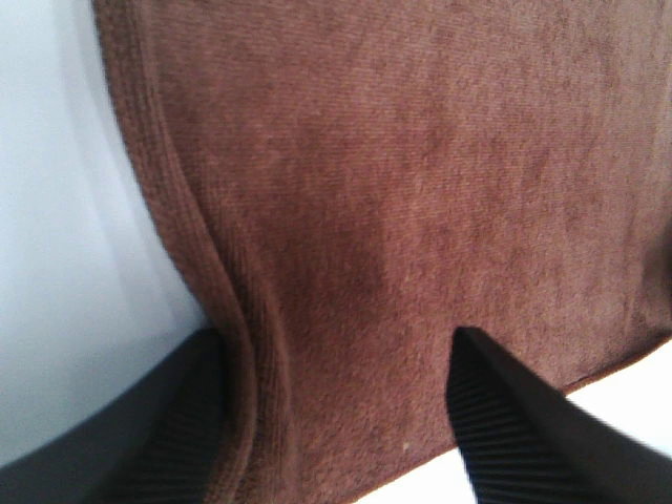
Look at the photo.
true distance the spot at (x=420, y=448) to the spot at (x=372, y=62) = 12 cm
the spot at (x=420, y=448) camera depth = 17 cm
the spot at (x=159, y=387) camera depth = 9 cm
